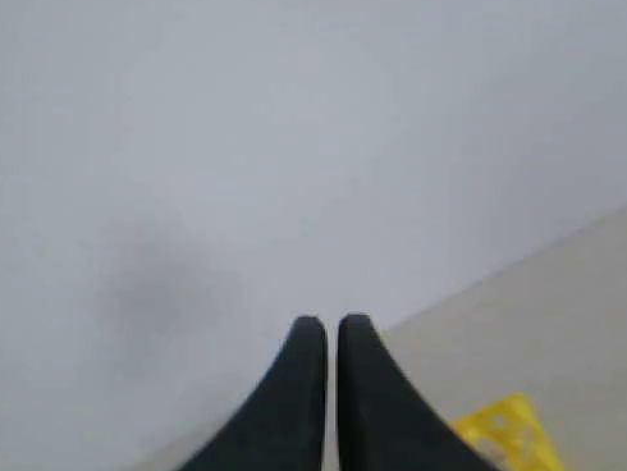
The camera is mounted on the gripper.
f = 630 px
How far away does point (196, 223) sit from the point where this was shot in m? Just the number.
0.704

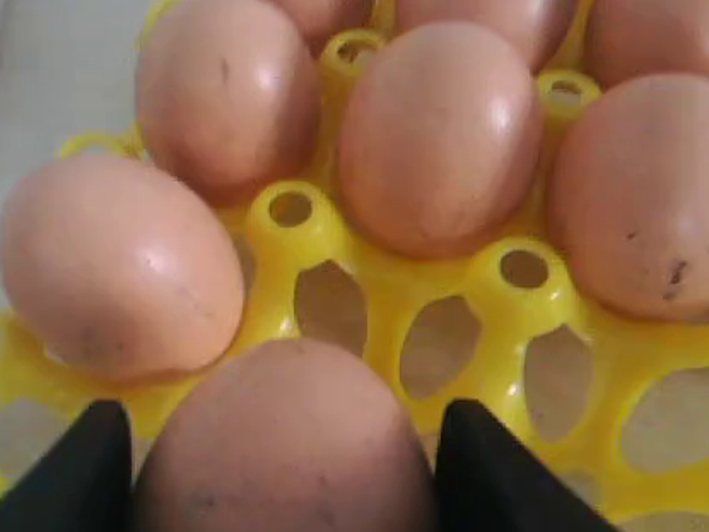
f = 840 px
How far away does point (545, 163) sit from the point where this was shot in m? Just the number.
0.173

